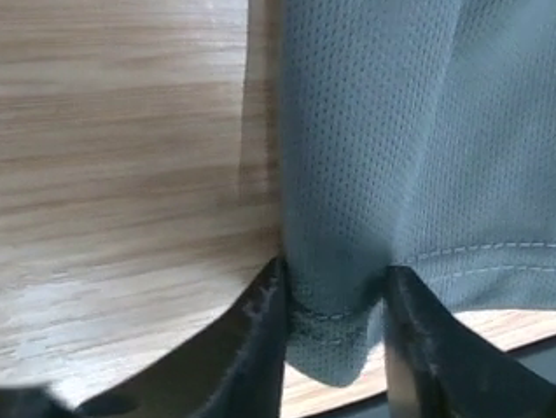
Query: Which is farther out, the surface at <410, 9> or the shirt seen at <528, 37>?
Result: the shirt seen at <528, 37>
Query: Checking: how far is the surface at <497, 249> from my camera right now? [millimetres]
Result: 171 millimetres
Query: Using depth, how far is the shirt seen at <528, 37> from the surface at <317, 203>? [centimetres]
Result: 5.9 centimetres
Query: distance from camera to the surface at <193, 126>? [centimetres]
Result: 12.3 centimetres
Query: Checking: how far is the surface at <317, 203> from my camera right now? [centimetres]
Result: 13.5 centimetres
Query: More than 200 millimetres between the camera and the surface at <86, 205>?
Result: no
